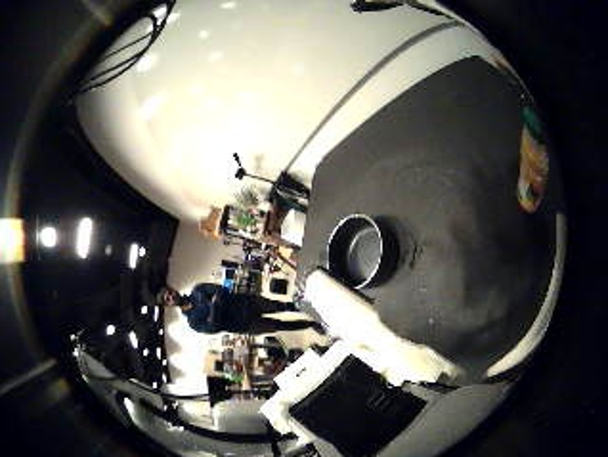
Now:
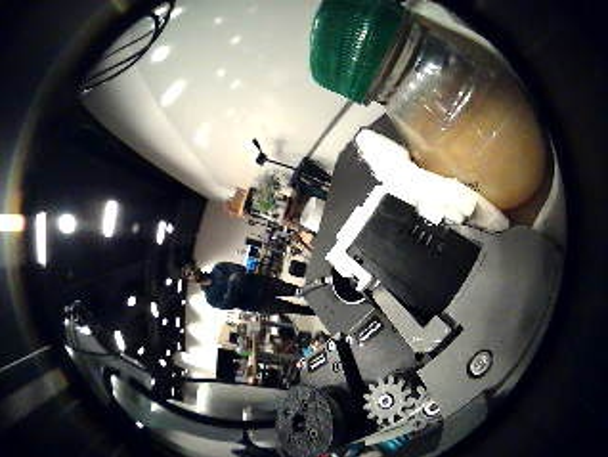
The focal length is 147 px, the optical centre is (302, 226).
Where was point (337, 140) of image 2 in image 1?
[315, 153]
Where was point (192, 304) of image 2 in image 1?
[171, 334]
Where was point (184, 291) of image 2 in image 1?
[161, 320]
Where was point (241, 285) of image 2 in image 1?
[225, 306]
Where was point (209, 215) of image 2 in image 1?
[181, 237]
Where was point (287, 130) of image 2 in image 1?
[265, 146]
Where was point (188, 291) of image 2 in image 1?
[165, 319]
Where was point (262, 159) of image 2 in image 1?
[241, 174]
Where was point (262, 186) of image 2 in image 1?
[239, 203]
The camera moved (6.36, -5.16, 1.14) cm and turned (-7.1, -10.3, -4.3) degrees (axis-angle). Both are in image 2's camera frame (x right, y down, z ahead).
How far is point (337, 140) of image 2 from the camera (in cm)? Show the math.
Match in image 1: (315, 153)
Lens distortion: too large to triangulate
Estimated depth ≈ 81.3 cm
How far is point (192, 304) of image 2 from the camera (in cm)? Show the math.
Match in image 1: (171, 334)
Lens distortion: too large to triangulate
Estimated depth ≈ 482.4 cm
